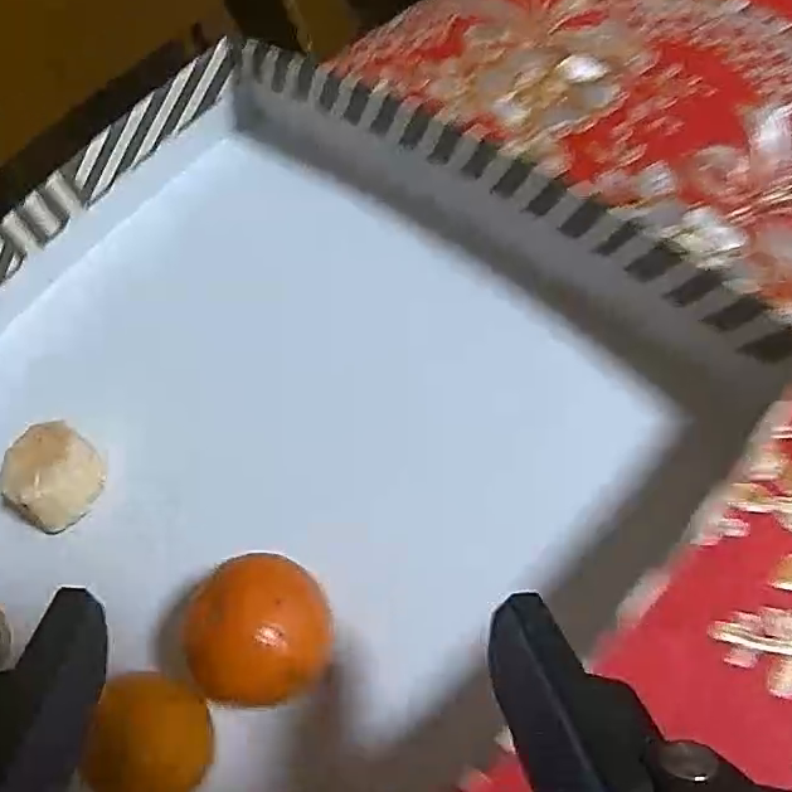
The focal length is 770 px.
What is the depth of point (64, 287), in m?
0.275
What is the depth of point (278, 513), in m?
0.202
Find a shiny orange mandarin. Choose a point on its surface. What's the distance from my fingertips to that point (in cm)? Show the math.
Where the fingertips would meet: at (300, 615), depth ≈ 12.9 cm
Shiny orange mandarin: at (254, 628), depth ≈ 15.8 cm
Ahead = object depth − fingertip depth = 15.8 − 12.9 = 2.9 cm
Right of the fingertips ≈ -0.9 cm
Down from the fingertips ≈ 1.1 cm
Straight-line distance = √(ahead² + right² + down²) = √(2.9² + (-0.9)² + 1.1²) = 3.2 cm
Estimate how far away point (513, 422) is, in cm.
19.3
